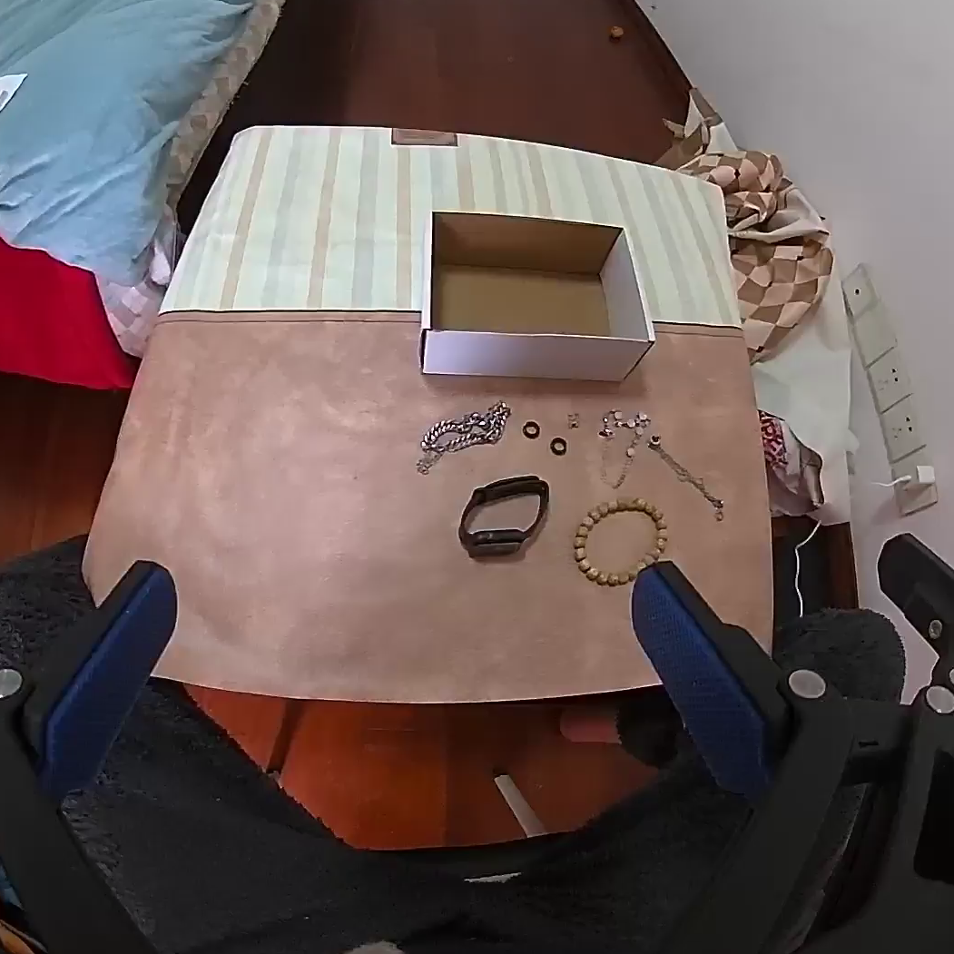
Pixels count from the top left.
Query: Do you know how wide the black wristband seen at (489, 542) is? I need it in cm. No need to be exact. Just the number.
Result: 7
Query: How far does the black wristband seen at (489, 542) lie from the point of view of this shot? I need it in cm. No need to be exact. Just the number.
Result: 40
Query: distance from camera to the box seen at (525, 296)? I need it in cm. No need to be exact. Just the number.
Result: 50
